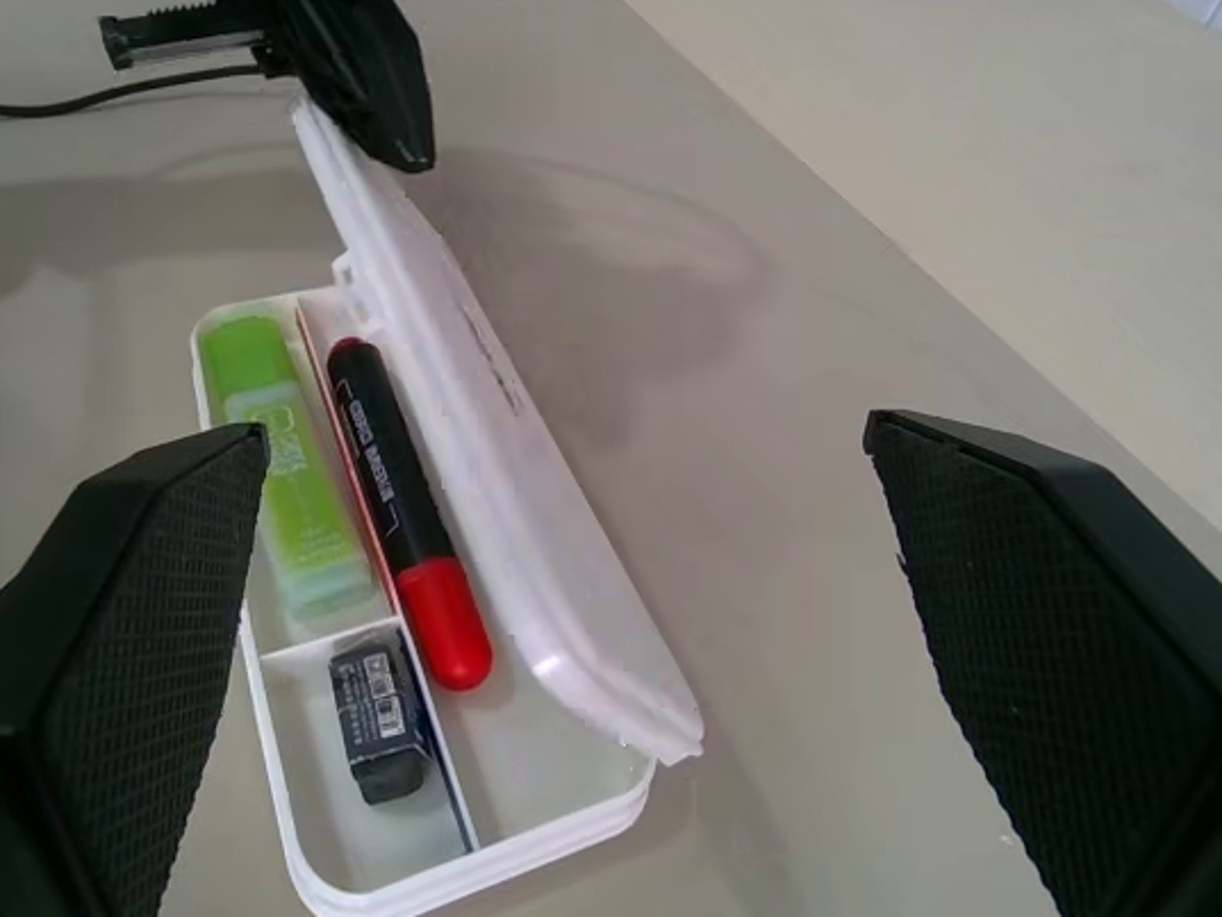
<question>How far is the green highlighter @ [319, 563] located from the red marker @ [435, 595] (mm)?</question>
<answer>34</answer>
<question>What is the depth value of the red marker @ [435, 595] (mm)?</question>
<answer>238</answer>
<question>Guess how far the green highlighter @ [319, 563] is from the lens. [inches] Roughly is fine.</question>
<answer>10</answer>
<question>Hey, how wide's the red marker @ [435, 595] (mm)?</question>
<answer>17</answer>
